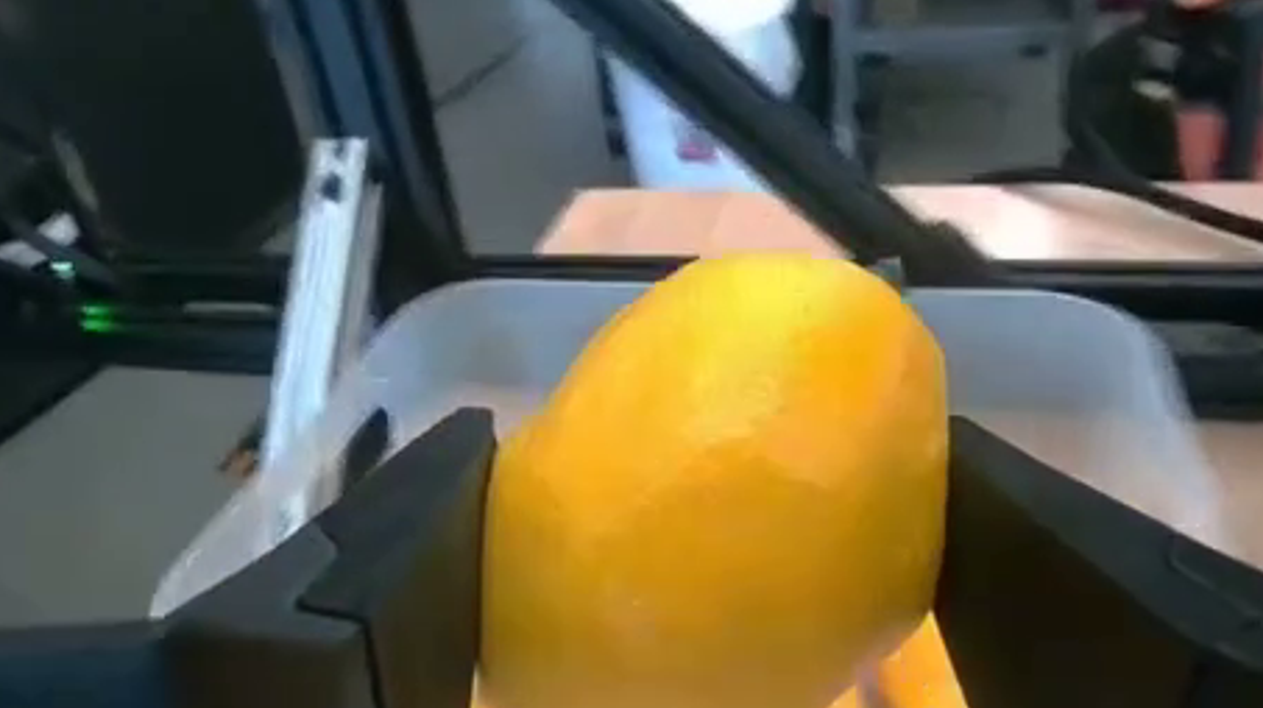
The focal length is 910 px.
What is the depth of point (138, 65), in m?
2.233
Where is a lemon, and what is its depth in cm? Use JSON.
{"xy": [723, 472], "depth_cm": 8.5}
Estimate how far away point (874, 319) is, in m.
0.096
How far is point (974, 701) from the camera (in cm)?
9.5
